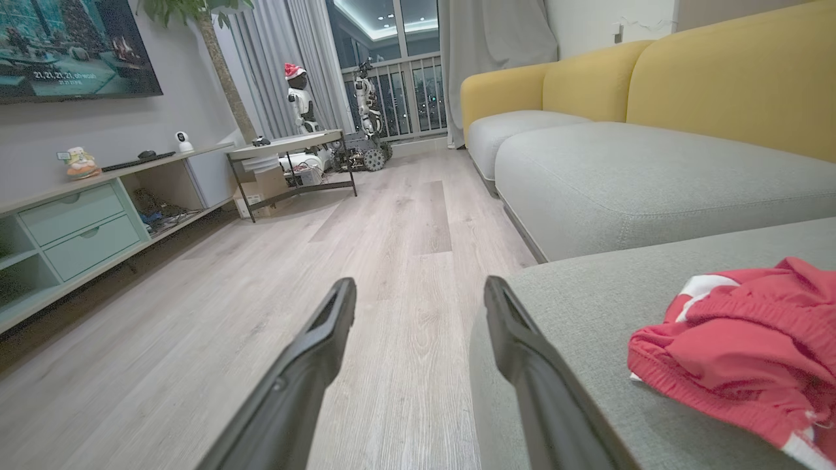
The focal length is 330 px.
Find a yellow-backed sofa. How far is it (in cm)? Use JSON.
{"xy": [653, 85], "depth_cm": 125.5}
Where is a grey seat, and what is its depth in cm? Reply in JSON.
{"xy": [588, 306], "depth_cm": 34.1}
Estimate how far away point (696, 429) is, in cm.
20.6
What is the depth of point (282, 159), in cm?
233.1
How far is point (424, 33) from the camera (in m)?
3.379
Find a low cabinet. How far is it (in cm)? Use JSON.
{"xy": [78, 222], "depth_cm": 128.5}
